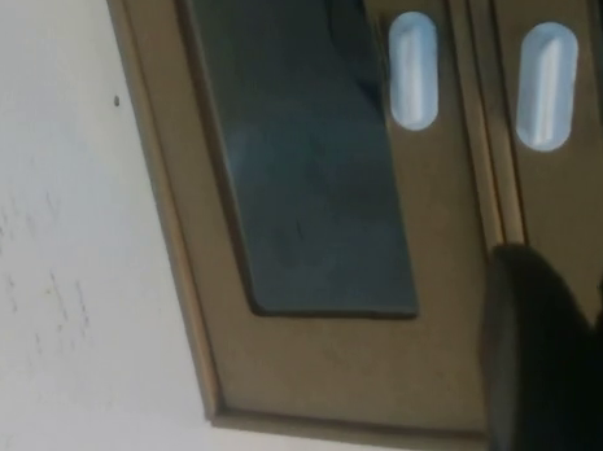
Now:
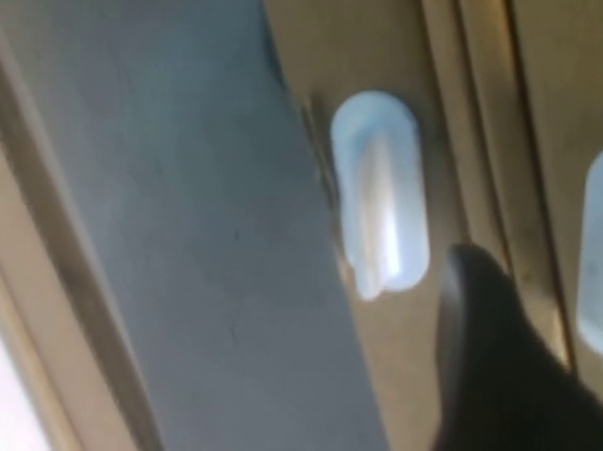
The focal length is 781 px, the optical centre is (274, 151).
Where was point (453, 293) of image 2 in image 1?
on the gripper
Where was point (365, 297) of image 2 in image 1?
[401, 134]
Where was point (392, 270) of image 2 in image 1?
[417, 117]
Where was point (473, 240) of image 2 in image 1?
[463, 93]
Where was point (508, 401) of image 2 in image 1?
on the gripper
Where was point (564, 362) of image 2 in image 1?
[511, 160]
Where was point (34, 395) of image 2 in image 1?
[164, 248]
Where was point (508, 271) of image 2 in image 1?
[482, 108]
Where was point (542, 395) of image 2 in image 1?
on the gripper
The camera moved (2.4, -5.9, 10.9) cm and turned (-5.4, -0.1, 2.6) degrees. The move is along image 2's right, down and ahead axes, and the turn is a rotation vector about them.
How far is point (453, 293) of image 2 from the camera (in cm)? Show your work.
Same point in image 1: it moves with the camera, so can't triangulate
Estimated depth ≈ 10.6 cm
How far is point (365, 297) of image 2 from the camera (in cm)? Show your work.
Same point in image 1: (401, 134)
Lens distortion: small
With the camera's turn undone = (401, 134) rotated by (5.4, 0.1, -2.6) degrees = (401, 54)
Shift in y = 54 - 297 = -243 px
Pixels from centre = 54 - 151 = -97 px
Depth = (focal length × move down - pixels from centre × move ahead) / shift = (781 × (-5.9) - (-97) × 10.9) / (-243) = (-4607.9 - (-1057.3)) / (-243) = -3550.6 / (-243) = 14.6 cm
